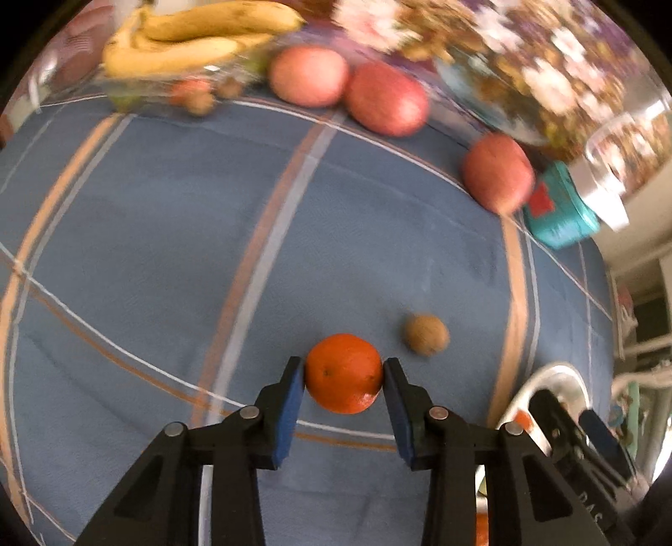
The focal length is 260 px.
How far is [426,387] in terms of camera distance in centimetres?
15.1

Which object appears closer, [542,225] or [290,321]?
[290,321]

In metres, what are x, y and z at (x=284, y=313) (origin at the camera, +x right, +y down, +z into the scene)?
(-0.031, 0.010, 0.140)

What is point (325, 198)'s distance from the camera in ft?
0.537

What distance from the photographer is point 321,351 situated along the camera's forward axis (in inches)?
4.48

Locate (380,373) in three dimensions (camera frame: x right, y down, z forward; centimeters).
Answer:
(1.9, 3.6, 11.4)

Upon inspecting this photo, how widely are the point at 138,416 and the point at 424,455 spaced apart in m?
0.145

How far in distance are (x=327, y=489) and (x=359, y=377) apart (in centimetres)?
8.0

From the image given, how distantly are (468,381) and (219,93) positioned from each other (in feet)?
1.011

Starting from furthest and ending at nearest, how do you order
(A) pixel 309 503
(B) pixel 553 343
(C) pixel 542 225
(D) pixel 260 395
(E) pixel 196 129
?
(C) pixel 542 225 → (B) pixel 553 343 → (E) pixel 196 129 → (A) pixel 309 503 → (D) pixel 260 395

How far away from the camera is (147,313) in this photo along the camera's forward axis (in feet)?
0.383

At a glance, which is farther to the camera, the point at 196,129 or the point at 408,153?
the point at 408,153

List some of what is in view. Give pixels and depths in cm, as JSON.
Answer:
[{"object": "round orange tangerine", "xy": [343, 373], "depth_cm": 10.7}, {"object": "blue plaid tablecloth", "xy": [168, 235], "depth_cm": 13.0}]

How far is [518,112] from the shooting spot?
0.586 ft

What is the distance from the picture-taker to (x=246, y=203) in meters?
0.148

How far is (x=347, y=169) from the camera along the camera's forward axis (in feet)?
0.575

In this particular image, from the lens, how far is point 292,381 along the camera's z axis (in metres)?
0.096

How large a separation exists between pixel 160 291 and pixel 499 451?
0.174m
